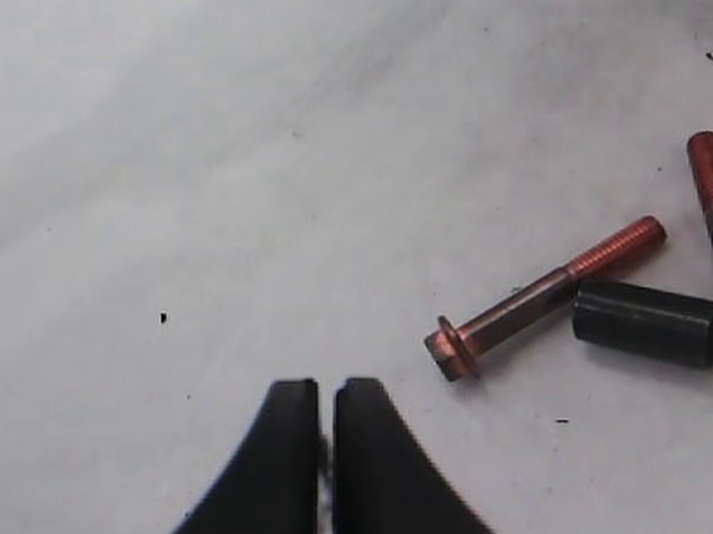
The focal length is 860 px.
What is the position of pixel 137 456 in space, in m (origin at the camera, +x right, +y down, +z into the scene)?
(-0.071, 0.061, 0.280)

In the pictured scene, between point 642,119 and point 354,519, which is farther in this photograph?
point 642,119

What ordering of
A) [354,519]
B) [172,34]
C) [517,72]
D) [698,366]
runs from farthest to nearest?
1. [172,34]
2. [517,72]
3. [698,366]
4. [354,519]

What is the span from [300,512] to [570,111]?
0.706 feet

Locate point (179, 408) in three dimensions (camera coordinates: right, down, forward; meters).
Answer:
(-0.058, 0.046, 0.282)

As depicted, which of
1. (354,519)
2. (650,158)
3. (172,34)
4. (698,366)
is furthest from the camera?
(172,34)

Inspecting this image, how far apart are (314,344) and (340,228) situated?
42 mm

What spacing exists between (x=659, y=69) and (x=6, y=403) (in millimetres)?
254

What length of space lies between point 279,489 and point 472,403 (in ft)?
0.53

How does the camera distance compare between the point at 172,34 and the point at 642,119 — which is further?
the point at 172,34

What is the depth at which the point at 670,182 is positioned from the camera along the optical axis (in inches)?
9.89

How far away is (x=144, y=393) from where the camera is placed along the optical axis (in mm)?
291

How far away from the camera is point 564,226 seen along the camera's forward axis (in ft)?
0.85

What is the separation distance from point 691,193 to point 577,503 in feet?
0.30

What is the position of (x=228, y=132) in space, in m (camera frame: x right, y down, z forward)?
(-0.051, -0.054, 0.337)

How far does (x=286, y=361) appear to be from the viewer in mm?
274

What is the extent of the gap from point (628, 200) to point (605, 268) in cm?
2.5

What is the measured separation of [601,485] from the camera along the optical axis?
0.721ft

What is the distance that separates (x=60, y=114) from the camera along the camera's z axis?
389 millimetres

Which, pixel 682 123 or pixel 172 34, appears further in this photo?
pixel 172 34

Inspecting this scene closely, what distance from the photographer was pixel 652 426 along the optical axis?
0.727 feet

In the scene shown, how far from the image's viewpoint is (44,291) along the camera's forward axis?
0.34m

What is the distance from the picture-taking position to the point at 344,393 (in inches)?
4.49
